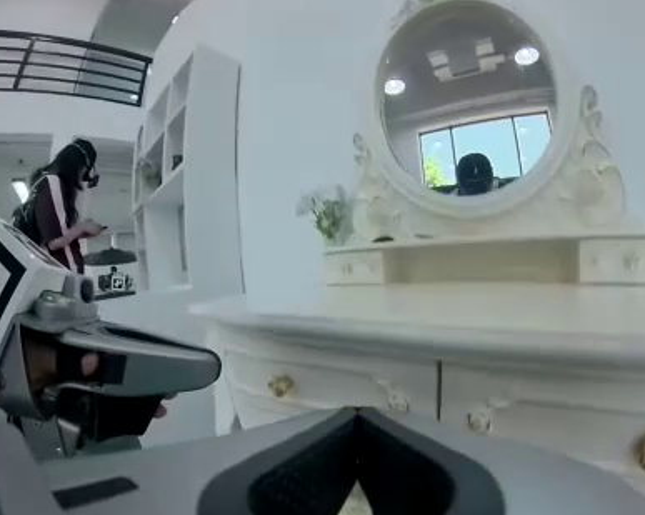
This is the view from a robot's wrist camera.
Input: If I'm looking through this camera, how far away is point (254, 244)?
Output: Around 105.8 cm.
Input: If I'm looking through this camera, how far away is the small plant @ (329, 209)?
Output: Around 67.1 cm.
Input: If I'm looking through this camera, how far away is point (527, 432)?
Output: Around 14.3 cm.
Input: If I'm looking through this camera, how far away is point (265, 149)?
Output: Around 98.9 cm.
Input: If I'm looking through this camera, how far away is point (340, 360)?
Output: Around 26.5 cm.
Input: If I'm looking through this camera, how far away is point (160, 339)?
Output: Around 16.2 cm.
